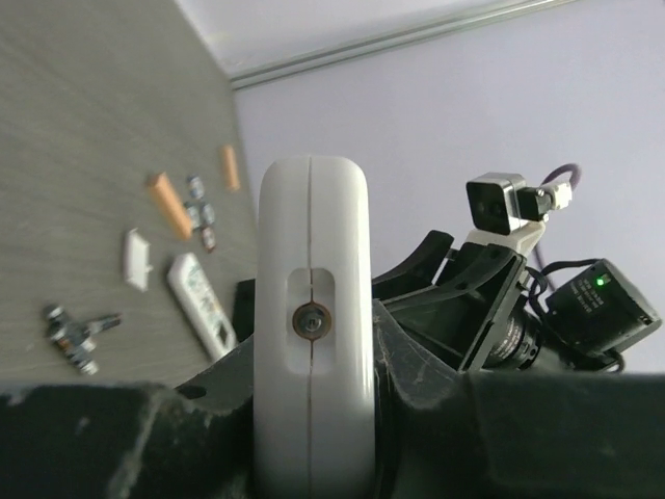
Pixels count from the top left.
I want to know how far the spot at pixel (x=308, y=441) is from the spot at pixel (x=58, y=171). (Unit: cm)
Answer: approx. 34.7 cm
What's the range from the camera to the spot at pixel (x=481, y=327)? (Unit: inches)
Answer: approx. 11.2 in
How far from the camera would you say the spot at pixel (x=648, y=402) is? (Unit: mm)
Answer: approx. 34 mm
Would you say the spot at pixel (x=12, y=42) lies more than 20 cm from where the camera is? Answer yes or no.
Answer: yes
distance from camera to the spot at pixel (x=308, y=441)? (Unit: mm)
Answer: approx. 63 mm
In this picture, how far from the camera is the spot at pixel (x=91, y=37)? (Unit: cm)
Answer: approx. 42.6 cm
